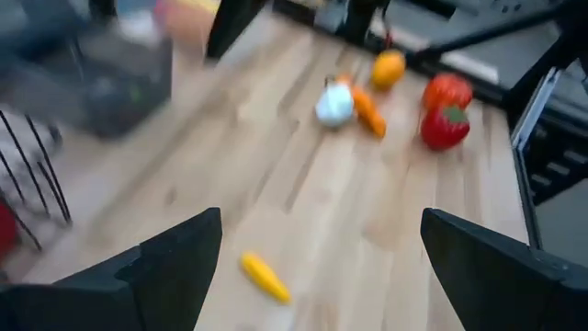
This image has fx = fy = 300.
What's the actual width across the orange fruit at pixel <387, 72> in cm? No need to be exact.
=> 5 centimeters
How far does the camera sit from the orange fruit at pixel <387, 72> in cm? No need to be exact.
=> 53 centimeters
